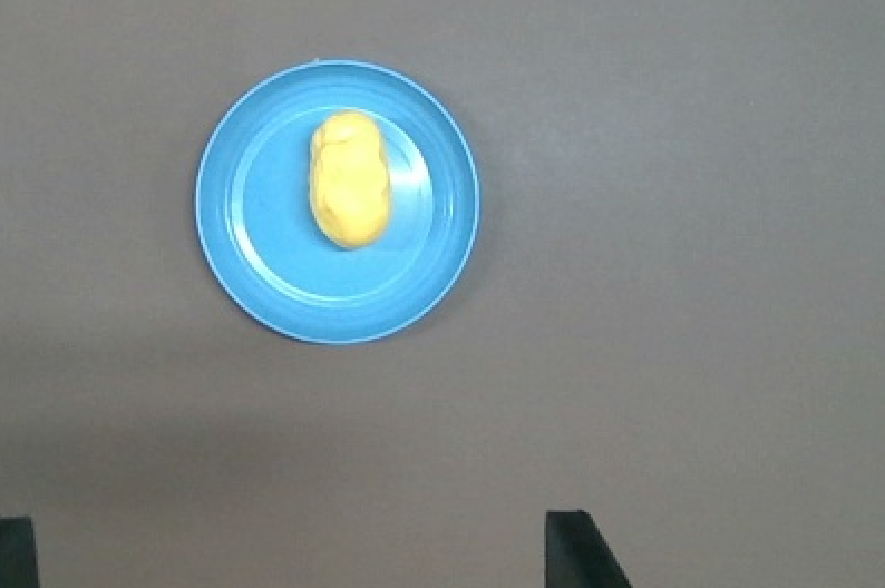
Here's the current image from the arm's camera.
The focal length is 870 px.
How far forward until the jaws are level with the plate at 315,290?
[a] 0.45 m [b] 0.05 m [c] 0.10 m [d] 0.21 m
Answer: [a]
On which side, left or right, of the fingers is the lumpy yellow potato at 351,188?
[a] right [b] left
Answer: [a]
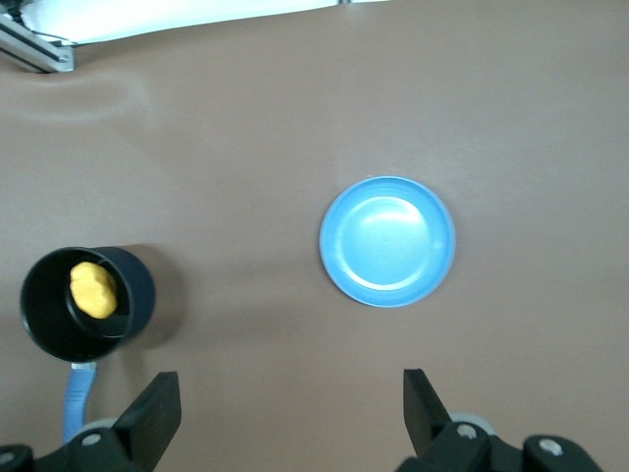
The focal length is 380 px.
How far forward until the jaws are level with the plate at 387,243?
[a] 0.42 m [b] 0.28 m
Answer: [a]
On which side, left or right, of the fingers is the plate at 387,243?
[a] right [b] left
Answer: [a]
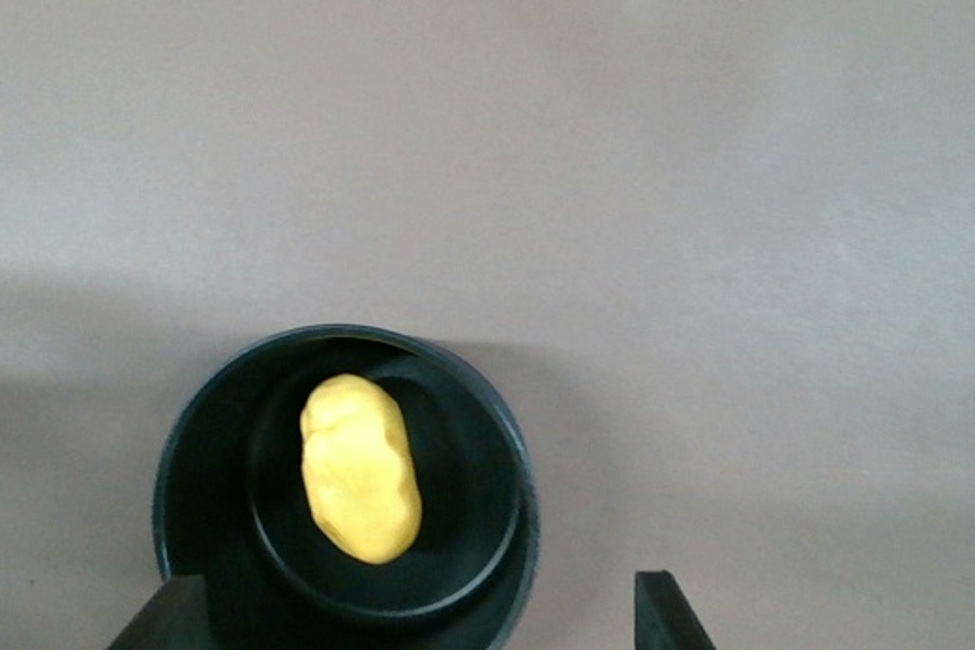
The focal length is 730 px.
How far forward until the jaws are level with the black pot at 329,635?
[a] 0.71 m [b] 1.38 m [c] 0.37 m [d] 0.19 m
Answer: [d]
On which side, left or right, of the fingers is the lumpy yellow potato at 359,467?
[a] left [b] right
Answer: [a]
